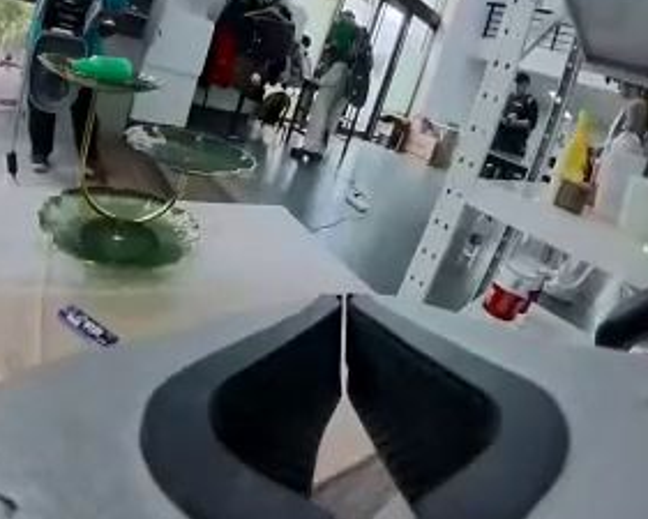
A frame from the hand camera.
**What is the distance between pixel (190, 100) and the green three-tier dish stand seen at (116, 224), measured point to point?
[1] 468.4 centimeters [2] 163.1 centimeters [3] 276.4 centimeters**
[3]

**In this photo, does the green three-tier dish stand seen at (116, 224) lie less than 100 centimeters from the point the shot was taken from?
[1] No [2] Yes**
[2]

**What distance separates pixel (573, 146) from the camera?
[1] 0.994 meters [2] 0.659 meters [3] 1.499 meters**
[2]

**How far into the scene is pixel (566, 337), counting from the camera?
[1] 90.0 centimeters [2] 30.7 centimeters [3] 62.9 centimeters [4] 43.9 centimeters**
[1]

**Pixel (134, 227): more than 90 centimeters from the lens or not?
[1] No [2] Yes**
[1]

